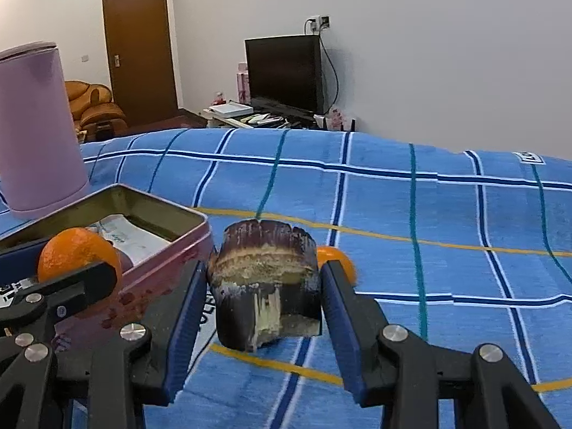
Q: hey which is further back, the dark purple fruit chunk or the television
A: The television.
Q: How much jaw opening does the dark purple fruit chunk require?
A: 4 centimetres.
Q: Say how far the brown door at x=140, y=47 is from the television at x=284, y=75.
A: 283 centimetres.
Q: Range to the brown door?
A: 390 centimetres.
